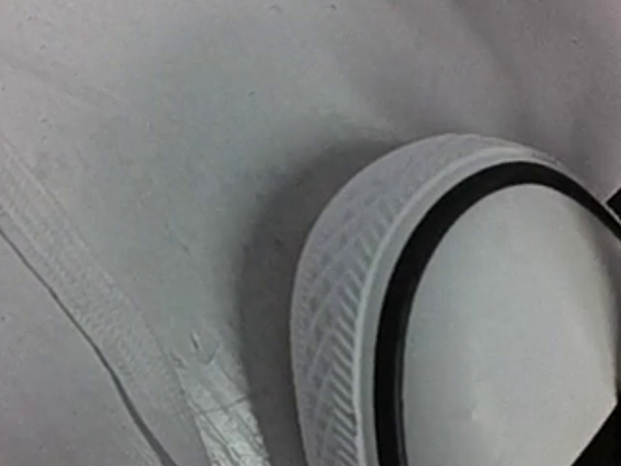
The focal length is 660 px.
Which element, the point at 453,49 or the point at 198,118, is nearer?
the point at 198,118

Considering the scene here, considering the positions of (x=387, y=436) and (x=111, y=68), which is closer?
(x=387, y=436)

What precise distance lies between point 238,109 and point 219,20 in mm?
19

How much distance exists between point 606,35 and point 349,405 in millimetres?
132

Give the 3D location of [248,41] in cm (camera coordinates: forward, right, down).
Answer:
(12.6, -1.2, -3.8)

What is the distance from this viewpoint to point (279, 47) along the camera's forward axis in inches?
5.05

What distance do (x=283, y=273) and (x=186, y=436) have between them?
0.034m

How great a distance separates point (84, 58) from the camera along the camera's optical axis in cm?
11.4

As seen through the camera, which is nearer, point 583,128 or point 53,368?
point 53,368

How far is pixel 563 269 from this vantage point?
10.4 centimetres

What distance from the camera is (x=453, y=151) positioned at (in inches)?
4.18

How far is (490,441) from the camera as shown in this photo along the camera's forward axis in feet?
0.307

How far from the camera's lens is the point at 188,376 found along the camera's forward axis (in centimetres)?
11.1

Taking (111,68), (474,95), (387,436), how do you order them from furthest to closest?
1. (474,95)
2. (111,68)
3. (387,436)

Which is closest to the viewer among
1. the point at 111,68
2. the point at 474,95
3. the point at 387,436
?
the point at 387,436

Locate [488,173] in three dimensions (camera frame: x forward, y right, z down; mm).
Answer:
(103, 29, -10)

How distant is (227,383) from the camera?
0.114 m

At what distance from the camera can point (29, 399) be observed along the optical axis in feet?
0.332

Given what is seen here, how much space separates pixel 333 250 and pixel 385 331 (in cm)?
1.6

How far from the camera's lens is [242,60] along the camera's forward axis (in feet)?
0.411

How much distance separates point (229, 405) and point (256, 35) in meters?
0.071

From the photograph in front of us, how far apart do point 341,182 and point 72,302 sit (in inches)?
2.18

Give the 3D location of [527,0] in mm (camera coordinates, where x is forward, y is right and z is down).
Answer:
(156, 55, -60)
